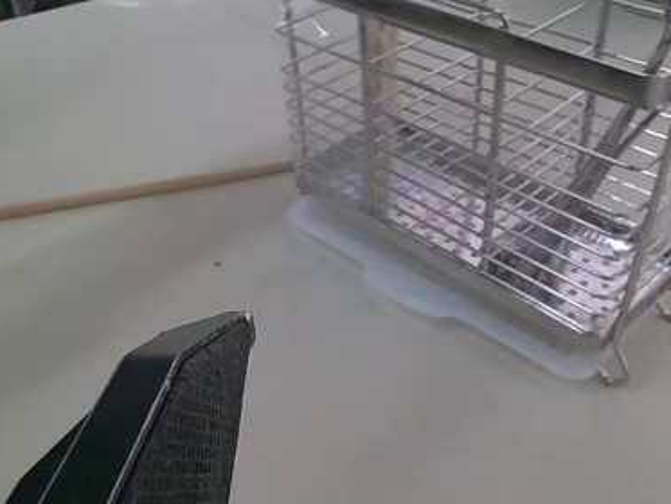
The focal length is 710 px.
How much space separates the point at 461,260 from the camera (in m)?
0.333

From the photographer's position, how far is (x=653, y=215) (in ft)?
0.789

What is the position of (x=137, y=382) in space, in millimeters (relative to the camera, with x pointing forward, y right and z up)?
(73, -20, -13)

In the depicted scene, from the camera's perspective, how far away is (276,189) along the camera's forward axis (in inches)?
17.20

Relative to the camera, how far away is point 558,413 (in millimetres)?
287

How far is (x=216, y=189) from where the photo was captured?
0.439 m

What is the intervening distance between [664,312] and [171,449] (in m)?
0.309

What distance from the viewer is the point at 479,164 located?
0.343 m

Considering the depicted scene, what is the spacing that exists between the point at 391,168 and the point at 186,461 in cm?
29.6

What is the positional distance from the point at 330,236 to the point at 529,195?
121mm

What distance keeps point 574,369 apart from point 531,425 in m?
0.037

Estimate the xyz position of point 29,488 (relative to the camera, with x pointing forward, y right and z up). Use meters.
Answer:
(0.061, -0.027, -0.021)

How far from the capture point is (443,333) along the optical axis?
0.331m

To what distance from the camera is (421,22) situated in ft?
0.859

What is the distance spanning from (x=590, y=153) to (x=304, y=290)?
160 millimetres

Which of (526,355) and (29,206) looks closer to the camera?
(526,355)

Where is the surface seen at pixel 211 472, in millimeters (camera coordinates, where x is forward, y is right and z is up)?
(82, -14, -26)

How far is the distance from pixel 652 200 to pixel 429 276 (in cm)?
12.5

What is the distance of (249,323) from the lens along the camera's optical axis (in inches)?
3.96
